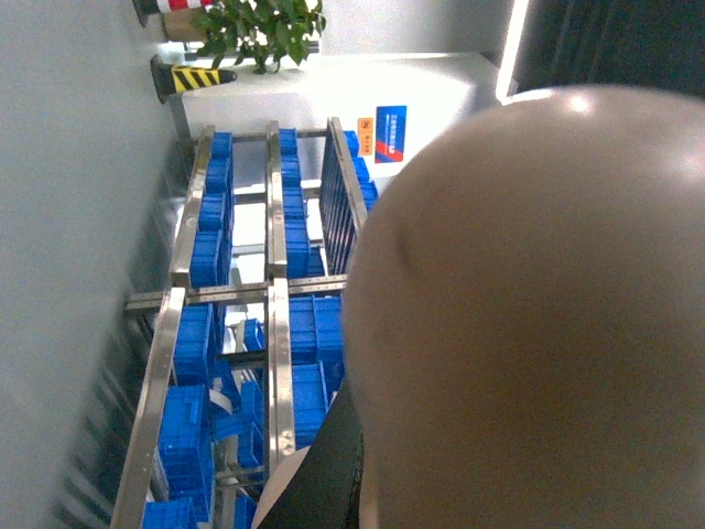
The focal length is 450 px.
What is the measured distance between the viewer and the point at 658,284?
0.171 ft

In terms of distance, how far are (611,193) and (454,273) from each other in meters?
0.02

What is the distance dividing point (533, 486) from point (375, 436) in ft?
0.08

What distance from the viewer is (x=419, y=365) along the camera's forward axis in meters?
0.06

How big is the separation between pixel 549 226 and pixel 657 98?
0.03 meters

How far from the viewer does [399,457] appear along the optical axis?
0.219 ft

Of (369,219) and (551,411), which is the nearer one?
(551,411)

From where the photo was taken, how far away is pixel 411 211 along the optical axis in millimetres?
67

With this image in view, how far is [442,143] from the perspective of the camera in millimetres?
71

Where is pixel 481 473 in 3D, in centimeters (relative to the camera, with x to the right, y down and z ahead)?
(1.6, 2.6, 5.9)

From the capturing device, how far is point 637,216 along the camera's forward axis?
5.3 centimetres

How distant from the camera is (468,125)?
0.231ft

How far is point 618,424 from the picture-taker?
0.05 meters

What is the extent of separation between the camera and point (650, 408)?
53mm

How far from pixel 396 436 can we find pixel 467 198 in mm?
37

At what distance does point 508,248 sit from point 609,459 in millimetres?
29

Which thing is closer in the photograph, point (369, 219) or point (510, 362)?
point (510, 362)

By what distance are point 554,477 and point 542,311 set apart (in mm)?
22

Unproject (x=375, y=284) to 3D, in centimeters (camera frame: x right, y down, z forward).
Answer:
(0.2, 0.2, 7.0)

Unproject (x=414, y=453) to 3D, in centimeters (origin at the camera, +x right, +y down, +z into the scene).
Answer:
(0.7, 2.6, 6.4)
